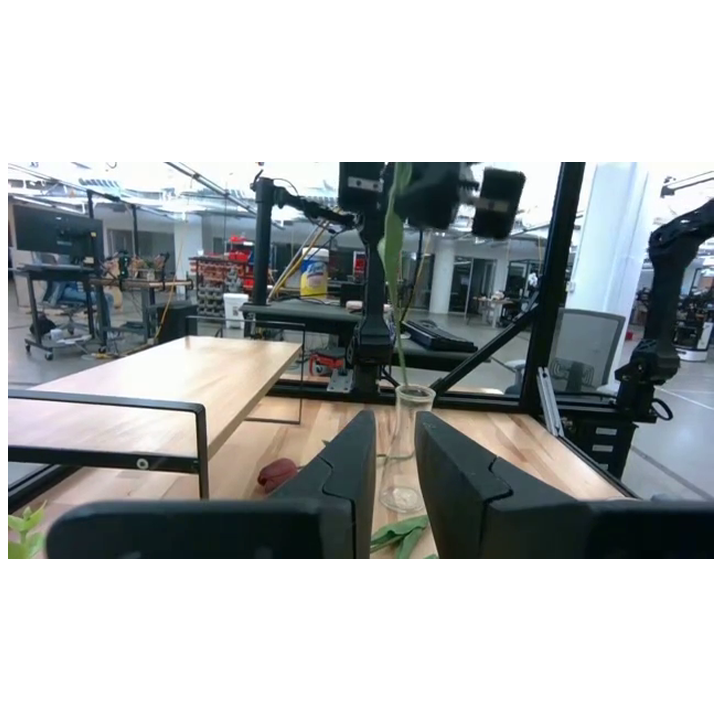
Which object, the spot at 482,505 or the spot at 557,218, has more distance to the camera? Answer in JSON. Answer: {"estimate": "spot at 557,218"}
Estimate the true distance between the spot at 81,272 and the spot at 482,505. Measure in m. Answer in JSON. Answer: {"estimate_m": 4.153}
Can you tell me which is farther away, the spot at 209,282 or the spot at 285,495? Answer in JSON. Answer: {"estimate": "spot at 209,282"}
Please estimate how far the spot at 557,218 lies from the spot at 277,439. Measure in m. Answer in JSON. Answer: {"estimate_m": 0.658}
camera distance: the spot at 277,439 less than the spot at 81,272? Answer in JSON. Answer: {"estimate": true}
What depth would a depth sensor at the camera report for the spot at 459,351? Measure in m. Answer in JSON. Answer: {"estimate_m": 1.042}
